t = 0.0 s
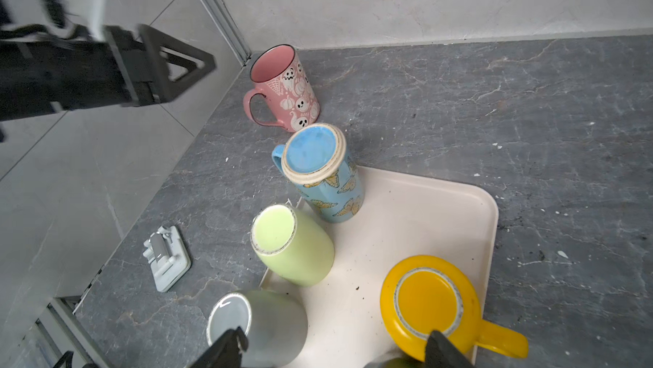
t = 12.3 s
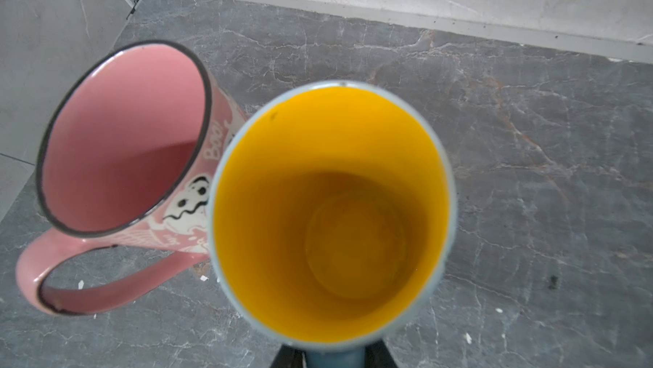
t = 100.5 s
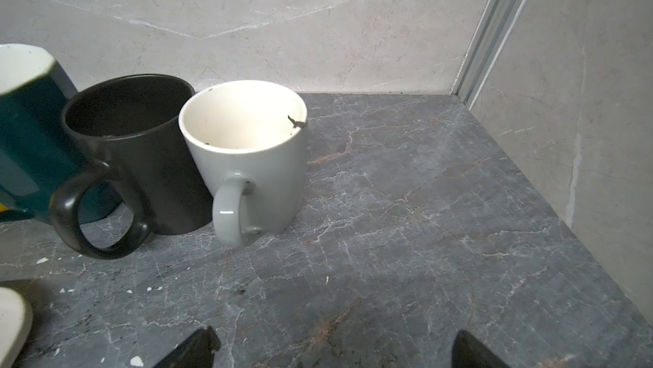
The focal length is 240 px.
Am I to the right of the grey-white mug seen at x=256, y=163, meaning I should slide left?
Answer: yes
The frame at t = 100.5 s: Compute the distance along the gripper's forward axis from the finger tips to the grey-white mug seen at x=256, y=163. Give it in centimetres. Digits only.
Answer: 8
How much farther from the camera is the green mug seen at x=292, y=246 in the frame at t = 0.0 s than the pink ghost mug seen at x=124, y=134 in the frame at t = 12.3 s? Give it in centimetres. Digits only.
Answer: 13
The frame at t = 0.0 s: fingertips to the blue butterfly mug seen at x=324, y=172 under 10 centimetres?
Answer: no
